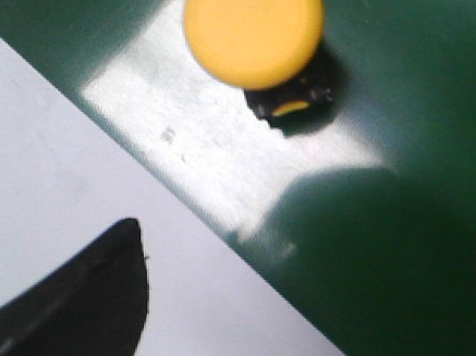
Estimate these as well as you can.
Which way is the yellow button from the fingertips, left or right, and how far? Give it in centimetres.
My estimate is 1.7 centimeters left.
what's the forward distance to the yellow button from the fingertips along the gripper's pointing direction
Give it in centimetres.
4.8 centimeters from the fingertips.
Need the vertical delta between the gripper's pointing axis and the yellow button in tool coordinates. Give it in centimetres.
4.4 centimeters up.
